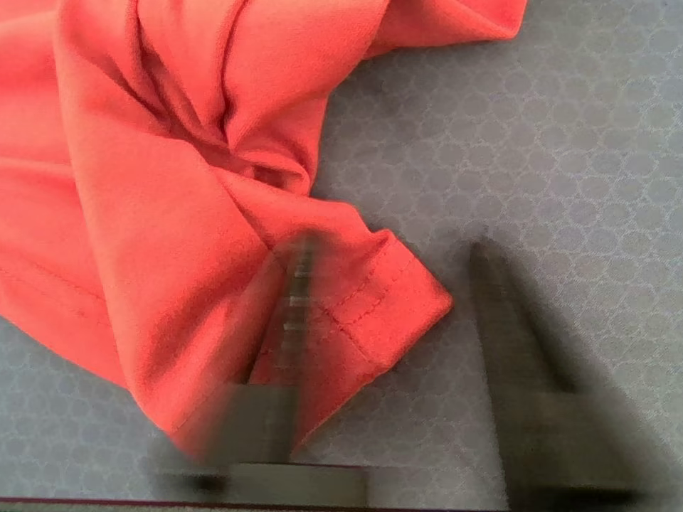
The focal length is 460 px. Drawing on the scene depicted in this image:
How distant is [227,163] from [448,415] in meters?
0.094

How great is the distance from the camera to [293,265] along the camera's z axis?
112mm

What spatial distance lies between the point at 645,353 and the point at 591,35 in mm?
90

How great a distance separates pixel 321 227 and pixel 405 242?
0.027 metres

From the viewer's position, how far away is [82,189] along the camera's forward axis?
116mm

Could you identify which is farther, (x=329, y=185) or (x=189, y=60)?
(x=329, y=185)

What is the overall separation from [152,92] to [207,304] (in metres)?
0.059

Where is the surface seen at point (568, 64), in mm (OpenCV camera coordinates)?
(64, -54, 130)

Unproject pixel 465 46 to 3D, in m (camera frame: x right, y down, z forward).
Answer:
(0.036, -0.061, 0.135)

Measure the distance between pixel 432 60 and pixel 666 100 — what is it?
66mm

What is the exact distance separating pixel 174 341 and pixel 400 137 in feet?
0.278

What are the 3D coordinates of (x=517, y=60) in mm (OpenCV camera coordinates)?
(51, -56, 132)

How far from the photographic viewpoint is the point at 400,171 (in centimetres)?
13.7

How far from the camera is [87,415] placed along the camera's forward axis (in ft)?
0.484

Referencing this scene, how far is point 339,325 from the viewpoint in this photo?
12.3cm

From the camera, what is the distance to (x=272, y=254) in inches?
4.79

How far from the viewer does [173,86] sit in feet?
0.408

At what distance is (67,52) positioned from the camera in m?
0.119

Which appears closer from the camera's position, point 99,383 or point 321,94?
point 321,94

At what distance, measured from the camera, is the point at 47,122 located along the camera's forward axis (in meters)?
0.141

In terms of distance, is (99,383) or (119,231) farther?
(99,383)
